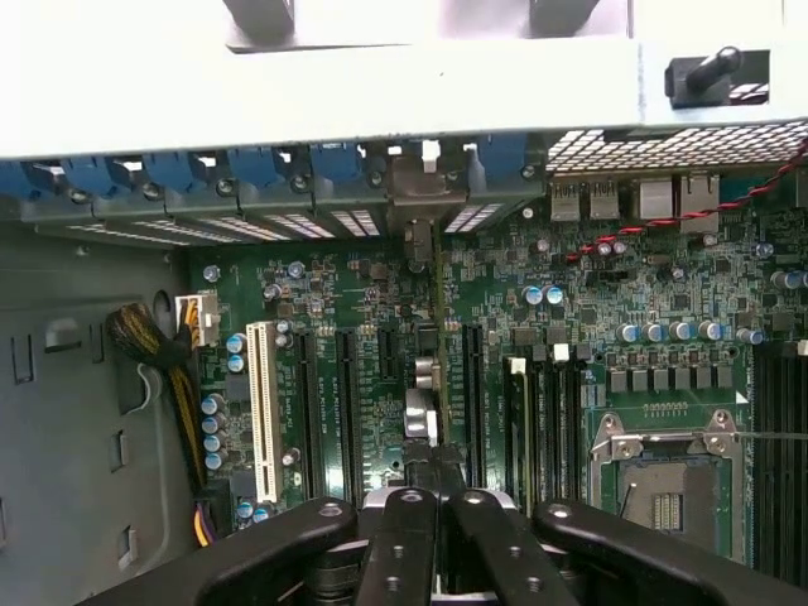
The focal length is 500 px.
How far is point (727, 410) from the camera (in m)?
0.245
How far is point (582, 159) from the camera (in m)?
0.185
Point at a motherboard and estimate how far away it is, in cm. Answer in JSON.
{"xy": [587, 375], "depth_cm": 24.5}
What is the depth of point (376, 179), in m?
0.133
